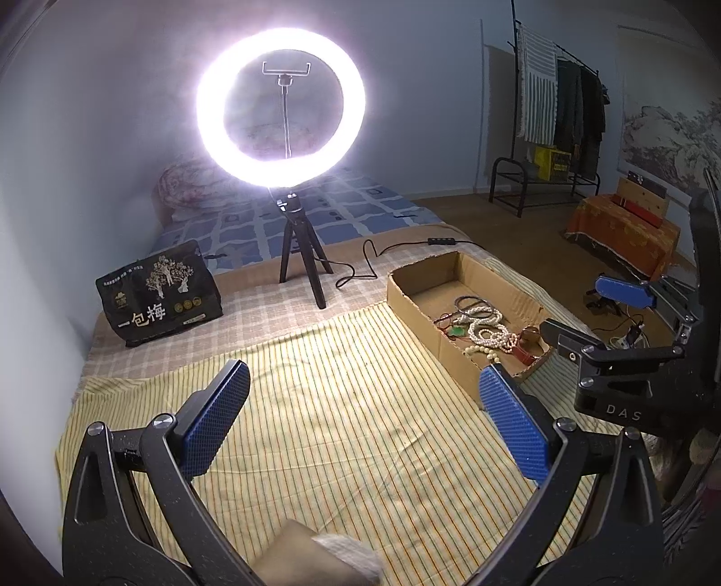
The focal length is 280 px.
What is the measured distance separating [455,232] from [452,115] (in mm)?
1483

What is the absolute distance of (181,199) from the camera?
932 millimetres

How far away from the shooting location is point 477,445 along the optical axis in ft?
0.856

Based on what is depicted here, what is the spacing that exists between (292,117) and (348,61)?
0.127 m

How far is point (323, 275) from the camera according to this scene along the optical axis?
567mm

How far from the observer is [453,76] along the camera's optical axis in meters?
1.478

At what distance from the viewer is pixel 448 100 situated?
1.585 metres

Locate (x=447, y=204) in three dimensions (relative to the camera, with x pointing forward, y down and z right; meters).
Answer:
(1.871, -0.577, 0.617)

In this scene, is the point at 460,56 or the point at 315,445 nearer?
the point at 315,445

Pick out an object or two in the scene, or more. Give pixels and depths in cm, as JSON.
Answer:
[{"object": "box", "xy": [415, 307], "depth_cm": 37.6}]

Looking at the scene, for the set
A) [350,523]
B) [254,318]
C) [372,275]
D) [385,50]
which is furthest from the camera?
[385,50]

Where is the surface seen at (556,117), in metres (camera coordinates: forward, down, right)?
(1.457, -1.292, 1.507)

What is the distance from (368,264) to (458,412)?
1.198ft

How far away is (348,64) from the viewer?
0.327 meters

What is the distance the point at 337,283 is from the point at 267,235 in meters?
0.371

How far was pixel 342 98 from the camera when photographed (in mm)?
362

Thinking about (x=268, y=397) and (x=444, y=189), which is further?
(x=444, y=189)

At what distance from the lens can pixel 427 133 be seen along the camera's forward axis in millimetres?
1695
